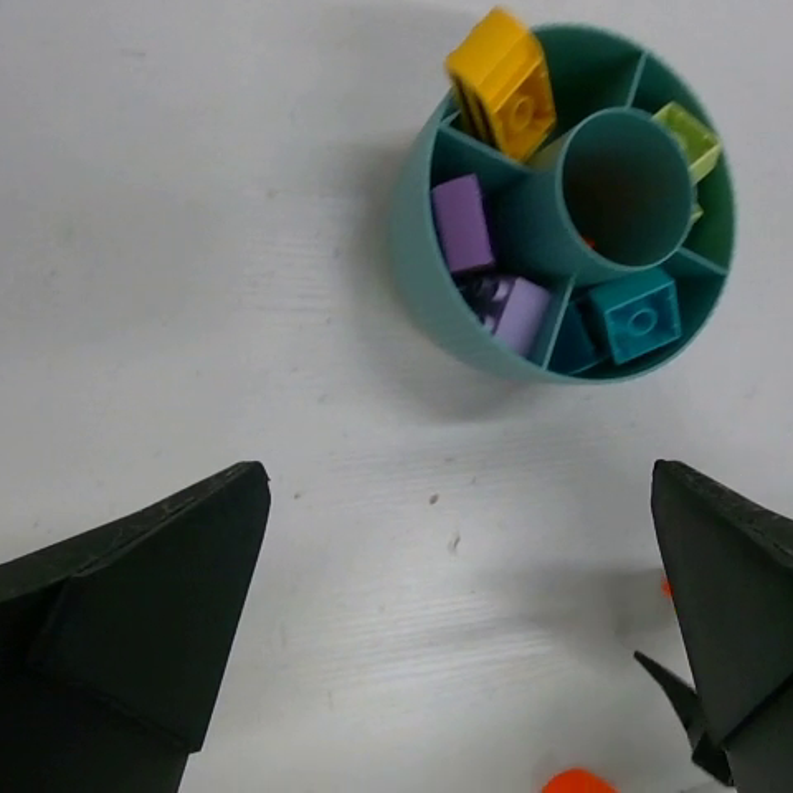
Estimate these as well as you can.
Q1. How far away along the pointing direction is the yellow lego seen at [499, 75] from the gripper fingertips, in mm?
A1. 162

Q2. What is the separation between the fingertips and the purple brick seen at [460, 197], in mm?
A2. 125

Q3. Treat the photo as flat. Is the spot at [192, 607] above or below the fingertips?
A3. Below

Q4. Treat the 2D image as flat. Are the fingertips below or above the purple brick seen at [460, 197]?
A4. Below

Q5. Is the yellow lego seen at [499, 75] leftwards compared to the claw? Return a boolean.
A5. False

